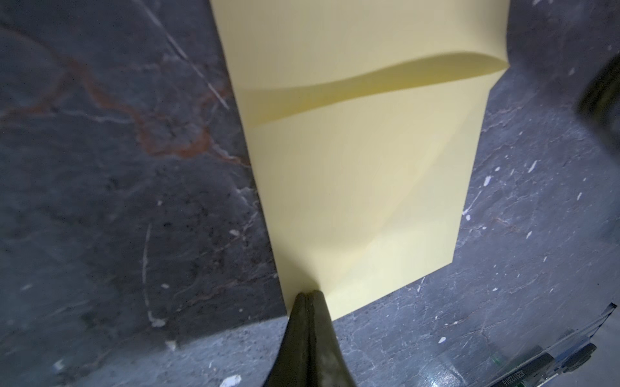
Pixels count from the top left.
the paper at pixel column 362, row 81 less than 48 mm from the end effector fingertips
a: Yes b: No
b
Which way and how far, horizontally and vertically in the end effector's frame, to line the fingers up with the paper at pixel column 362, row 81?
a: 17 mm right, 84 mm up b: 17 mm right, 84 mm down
a
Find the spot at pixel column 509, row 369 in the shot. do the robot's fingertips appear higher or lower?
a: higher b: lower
a
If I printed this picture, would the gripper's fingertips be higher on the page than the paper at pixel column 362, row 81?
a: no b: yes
a
